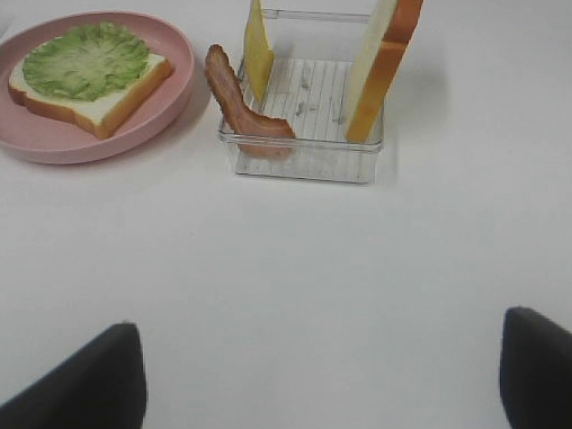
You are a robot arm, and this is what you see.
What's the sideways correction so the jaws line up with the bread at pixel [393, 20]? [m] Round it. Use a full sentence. The lateral offset of the bread at pixel [393, 20] from the gripper fingertips is 0.07 metres to the right.
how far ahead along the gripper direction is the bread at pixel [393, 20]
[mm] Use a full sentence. Only counting the approach direction, the bread at pixel [393, 20] is forward of the fingertip plane by 339 millimetres.
